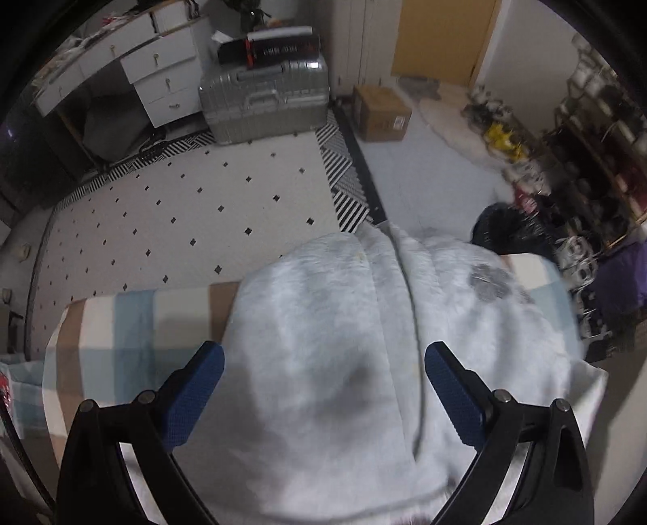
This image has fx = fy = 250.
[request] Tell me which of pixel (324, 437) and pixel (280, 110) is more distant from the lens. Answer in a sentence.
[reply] Checking pixel (324, 437) against pixel (280, 110), the farther from the camera turns out to be pixel (280, 110).
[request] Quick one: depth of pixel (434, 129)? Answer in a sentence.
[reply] Seen from the camera, pixel (434, 129) lies at a depth of 88.9 cm.
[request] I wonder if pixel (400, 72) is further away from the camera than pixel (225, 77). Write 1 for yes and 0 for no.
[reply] 1
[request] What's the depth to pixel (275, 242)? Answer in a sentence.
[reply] The camera is separated from pixel (275, 242) by 67.4 cm.
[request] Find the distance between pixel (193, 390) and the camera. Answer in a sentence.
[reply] Pixel (193, 390) lies at roughly 7.4 cm from the camera.
